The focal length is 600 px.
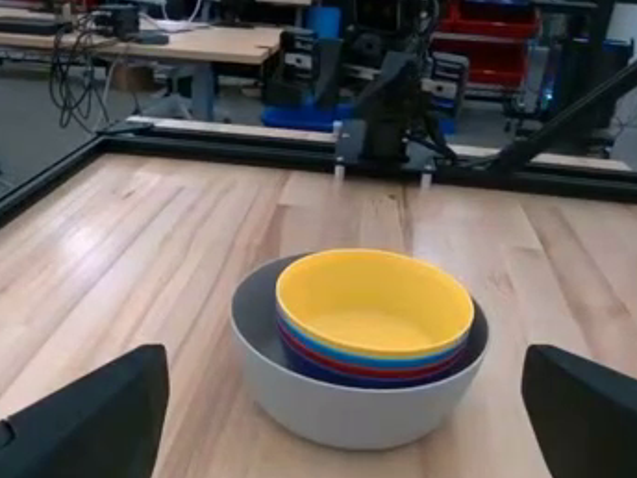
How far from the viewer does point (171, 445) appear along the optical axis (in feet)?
1.09

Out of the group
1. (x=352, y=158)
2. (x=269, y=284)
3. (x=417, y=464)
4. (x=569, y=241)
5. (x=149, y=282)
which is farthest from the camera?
(x=352, y=158)

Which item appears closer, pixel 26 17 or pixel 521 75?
pixel 26 17

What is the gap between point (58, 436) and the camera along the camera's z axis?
0.07 metres

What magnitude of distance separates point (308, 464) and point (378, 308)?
0.12 m

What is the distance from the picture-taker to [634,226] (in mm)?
705

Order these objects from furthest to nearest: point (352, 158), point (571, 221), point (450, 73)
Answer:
point (352, 158)
point (571, 221)
point (450, 73)

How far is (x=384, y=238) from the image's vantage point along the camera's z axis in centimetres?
61.3

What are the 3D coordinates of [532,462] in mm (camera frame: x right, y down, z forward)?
(126, 132, 350)

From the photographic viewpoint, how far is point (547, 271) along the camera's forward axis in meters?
0.58

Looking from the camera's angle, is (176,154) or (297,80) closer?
(297,80)

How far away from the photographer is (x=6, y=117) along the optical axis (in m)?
3.25

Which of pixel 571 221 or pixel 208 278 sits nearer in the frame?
pixel 208 278

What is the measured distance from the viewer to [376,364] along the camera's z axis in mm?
315

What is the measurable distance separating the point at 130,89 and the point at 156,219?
280.9cm

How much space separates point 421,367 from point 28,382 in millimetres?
246

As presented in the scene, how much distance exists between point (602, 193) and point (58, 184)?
2.174 ft

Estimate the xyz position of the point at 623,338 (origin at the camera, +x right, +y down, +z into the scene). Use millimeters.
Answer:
(243, 80, 483)

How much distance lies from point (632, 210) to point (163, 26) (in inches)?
80.00

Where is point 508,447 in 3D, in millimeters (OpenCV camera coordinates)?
(114, 126, 359)

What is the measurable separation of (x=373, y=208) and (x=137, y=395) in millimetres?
605

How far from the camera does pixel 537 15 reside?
12.434 ft

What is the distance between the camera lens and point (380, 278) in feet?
1.35
